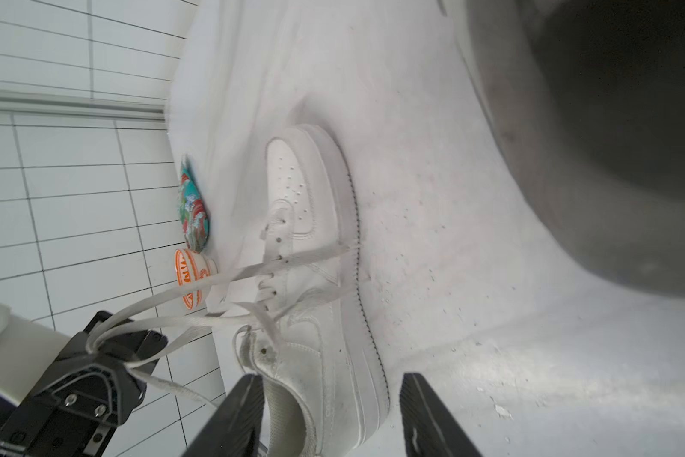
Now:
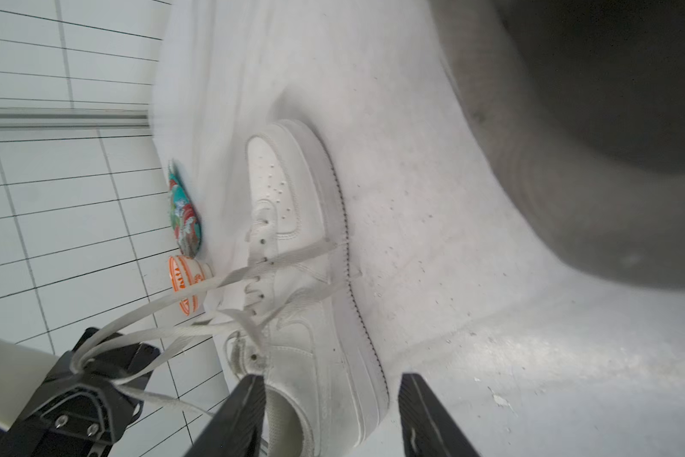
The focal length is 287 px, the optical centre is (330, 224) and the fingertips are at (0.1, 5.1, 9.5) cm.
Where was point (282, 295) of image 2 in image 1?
[294, 293]
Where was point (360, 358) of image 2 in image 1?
[364, 361]
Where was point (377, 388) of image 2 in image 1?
[378, 392]
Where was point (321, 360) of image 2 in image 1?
[327, 359]
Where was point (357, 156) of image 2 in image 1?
[375, 164]
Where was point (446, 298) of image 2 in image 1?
[453, 307]
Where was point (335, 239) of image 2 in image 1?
[347, 243]
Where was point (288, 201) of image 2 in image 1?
[305, 203]
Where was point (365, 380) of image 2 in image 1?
[368, 382]
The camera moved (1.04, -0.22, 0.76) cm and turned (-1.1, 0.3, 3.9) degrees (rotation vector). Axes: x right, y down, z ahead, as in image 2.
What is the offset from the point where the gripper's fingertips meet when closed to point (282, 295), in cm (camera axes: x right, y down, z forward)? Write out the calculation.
Match in image 1: (294, 293)
Lens distortion: small
Without the rotation = (294, 293) rotated by (1.1, -0.3, -3.9) degrees = (297, 290)
Disparity in x = 297 − 282 = 15 px
Pixels from centre = 297 − 330 = -33 px
Depth = (focal length × move right − pixels from centre × move ahead) ÷ disparity = (287 × 1.04 − (-33) × 0.76) ÷ 15 = (298.48 − (-25.08)) ÷ 15 = 323.56 ÷ 15 = 21.6 cm
Right of the camera ≈ -3.6 cm
Down from the camera ≈ 4.9 cm
Offset = (right, down, depth) − fingertips = (-3.6, 4.9, 21.6) − (0.1, 5.1, 9.5) = (-3.7, -0.2, 12.1) cm
Between the fingers? no
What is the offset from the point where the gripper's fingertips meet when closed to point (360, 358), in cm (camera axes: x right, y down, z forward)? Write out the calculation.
Match in image 1: (364, 361)
Lens distortion: small, but non-square pixels can throw off triangulation
Estimated depth ≈ 24.7 cm
Right of the camera ≈ 2.6 cm
Down from the camera ≈ 10.7 cm
Offset = (right, down, depth) − fingertips = (2.6, 10.7, 24.7) − (0.1, 5.1, 9.5) = (2.5, 5.6, 15.2) cm
Between the fingers? no
